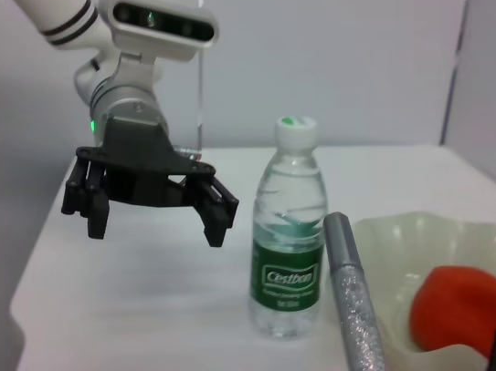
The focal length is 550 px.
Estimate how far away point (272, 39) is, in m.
0.862
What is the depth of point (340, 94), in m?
0.900
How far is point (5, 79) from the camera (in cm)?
82.2
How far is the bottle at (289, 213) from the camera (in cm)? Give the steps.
Physical size ~ 18.0 cm
Edges: (279, 337), (297, 117)
Size in pixels = sqrt((297 - 279)**2 + (337 - 117)**2) = 221 px
Depth = focal length * physical size / size in pixels = 550 * 18.0 / 221 = 44.8 cm
